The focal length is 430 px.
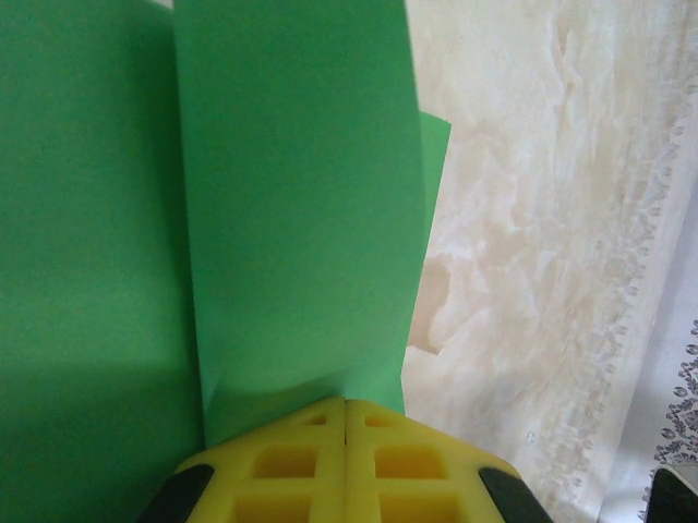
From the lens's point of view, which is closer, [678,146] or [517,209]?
[517,209]

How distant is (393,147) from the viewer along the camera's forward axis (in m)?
0.081

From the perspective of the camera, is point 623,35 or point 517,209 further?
point 623,35

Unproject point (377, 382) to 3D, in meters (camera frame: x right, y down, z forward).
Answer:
(0.008, 0.027, 0.098)

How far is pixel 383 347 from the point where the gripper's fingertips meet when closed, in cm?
1.8

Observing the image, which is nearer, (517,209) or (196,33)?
(196,33)

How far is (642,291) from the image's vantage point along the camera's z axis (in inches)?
16.03

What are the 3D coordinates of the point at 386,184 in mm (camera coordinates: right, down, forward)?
(9, -15, 82)

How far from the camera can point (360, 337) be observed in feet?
0.290

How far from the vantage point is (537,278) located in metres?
0.174

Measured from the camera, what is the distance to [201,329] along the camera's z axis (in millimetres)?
64

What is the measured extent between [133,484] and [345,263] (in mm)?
49

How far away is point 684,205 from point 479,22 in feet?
1.823

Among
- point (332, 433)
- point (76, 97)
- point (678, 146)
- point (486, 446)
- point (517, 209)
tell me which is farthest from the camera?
point (678, 146)

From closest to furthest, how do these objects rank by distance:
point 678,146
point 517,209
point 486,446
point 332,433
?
1. point 332,433
2. point 517,209
3. point 486,446
4. point 678,146

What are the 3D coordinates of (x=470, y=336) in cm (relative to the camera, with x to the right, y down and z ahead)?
(4.2, 2.3, 13.9)

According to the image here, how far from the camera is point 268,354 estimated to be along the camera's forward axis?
0.073 metres

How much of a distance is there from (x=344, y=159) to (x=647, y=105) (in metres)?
0.267

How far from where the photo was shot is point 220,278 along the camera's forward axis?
0.063 meters

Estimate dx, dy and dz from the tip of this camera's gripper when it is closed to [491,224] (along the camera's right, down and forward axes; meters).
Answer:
(0.045, -0.047, 0.039)

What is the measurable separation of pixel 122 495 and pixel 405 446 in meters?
0.044

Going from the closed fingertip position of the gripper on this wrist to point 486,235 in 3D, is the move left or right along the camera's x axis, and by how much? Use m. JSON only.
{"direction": "right", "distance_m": 0.044}

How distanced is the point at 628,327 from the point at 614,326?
7.3 centimetres

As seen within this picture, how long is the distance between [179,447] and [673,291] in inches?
27.90

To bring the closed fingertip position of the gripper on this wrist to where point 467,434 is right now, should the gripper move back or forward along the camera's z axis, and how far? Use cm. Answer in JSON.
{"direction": "forward", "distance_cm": 6.3}

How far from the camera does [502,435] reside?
0.186 m

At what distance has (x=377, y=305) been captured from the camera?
0.090 metres
